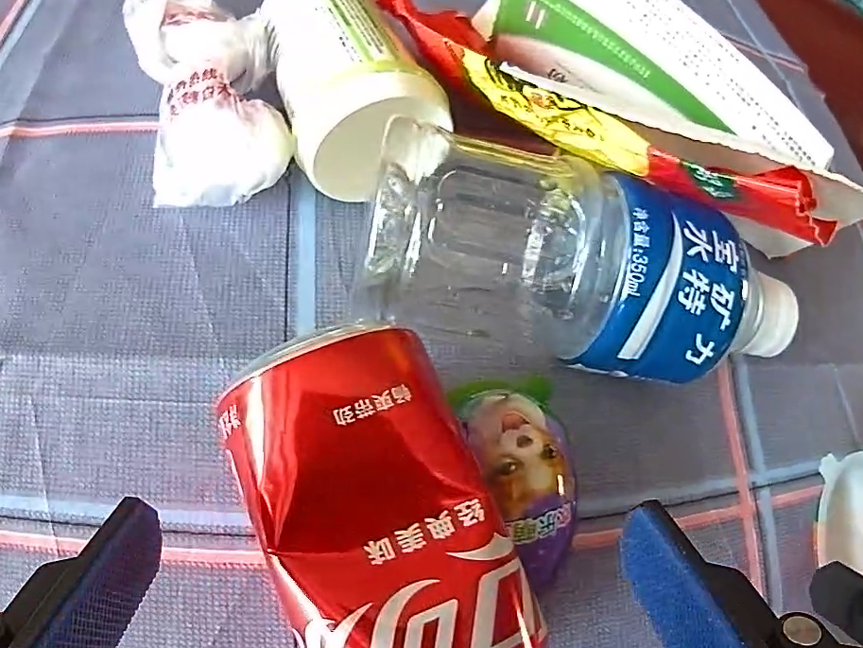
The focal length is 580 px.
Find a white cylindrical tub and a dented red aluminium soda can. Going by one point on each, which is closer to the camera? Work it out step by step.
White cylindrical tub: at (347, 82), depth ≈ 17.0 cm
Dented red aluminium soda can: at (393, 538), depth ≈ 11.9 cm
Compare the depths: 11.9 < 17.0
Closer: dented red aluminium soda can
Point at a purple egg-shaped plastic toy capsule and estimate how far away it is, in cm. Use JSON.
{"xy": [521, 480], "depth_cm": 15.5}
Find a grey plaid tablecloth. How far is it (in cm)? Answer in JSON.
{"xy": [44, 300], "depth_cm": 17.6}
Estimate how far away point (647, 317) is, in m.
0.15
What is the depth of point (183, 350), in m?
0.18
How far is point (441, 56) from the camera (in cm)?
18.2
